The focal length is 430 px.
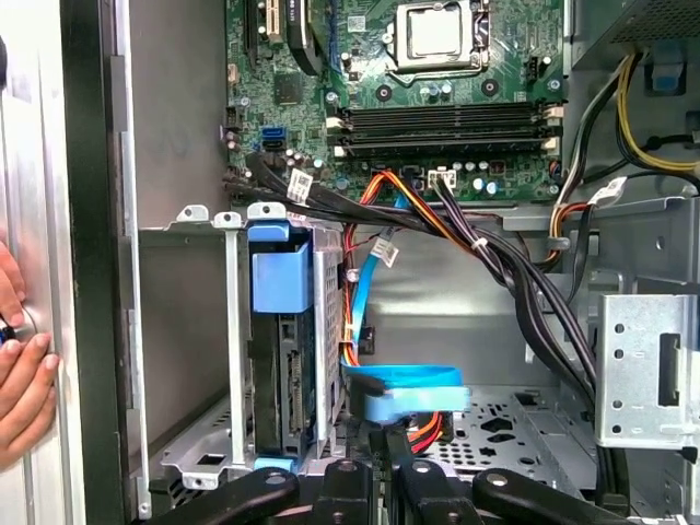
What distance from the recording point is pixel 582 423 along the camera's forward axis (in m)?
0.275

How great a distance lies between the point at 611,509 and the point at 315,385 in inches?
5.09

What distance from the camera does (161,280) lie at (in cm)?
24.5

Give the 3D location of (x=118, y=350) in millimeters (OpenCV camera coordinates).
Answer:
(-99, 36, 184)

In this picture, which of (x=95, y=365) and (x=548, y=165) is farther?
(x=548, y=165)

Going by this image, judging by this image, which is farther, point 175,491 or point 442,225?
point 442,225

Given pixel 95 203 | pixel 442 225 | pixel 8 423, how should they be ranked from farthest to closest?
pixel 8 423
pixel 442 225
pixel 95 203

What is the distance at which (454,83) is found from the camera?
30.7 cm

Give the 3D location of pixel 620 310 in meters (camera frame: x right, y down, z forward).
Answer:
(0.104, 0.016, 0.164)

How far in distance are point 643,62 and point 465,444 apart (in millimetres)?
282

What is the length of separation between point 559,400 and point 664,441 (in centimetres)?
15.2

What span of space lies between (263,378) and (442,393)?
80mm

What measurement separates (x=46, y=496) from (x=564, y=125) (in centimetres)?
53.6

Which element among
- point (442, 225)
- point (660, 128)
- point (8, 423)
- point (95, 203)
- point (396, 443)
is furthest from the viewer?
point (8, 423)

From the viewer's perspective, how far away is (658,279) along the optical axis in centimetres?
18.5

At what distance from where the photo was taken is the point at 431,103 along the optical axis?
309 millimetres

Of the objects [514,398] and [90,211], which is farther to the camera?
[514,398]

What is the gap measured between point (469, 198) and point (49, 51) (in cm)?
37.2

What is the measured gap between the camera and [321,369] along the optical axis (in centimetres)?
19.9

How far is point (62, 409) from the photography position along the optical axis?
1.269 feet

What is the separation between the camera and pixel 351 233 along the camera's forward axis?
0.273 m

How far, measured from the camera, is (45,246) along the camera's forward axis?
378 millimetres

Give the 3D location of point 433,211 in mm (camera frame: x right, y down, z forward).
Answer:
(50, -34, 261)
